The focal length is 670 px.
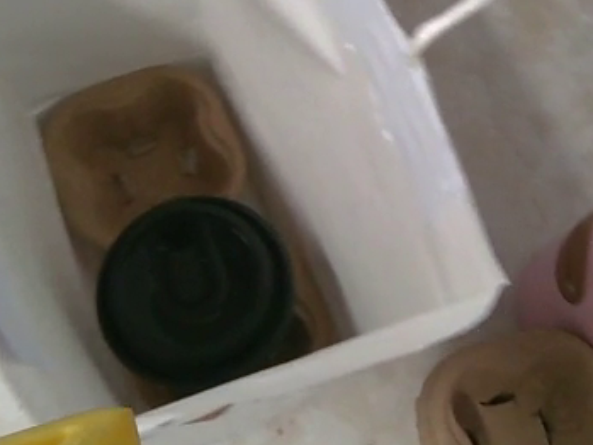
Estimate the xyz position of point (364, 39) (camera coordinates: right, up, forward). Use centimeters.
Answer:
(2.2, 5.9, 21.3)

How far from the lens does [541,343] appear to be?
1.149ft

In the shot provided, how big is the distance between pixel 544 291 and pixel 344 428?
0.14 m

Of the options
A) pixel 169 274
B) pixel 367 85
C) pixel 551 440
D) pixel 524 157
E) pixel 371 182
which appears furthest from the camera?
pixel 524 157

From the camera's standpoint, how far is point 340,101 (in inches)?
10.10

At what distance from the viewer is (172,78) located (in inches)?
16.11

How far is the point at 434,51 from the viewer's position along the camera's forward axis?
1.624ft

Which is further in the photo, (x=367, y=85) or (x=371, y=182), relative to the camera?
(x=371, y=182)

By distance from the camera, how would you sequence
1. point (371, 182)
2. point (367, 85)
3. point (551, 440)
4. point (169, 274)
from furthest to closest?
1. point (551, 440)
2. point (169, 274)
3. point (371, 182)
4. point (367, 85)

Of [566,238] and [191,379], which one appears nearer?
[191,379]

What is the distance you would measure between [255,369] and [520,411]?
16.9cm

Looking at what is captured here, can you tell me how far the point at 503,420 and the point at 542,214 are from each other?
15.9 cm

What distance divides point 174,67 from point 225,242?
152mm

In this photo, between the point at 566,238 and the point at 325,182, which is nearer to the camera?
the point at 325,182

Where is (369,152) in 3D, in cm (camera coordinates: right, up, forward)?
(2.7, 2.6, 24.7)

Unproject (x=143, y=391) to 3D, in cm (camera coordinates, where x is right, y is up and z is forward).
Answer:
(-6.8, -7.6, 31.4)

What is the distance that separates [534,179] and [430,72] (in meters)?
0.11

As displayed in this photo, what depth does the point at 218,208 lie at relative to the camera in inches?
12.33

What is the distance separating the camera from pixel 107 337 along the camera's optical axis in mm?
302

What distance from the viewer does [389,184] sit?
0.785 feet

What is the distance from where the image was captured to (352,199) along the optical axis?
11.41 inches

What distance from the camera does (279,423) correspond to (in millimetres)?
403

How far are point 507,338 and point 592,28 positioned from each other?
30.1cm
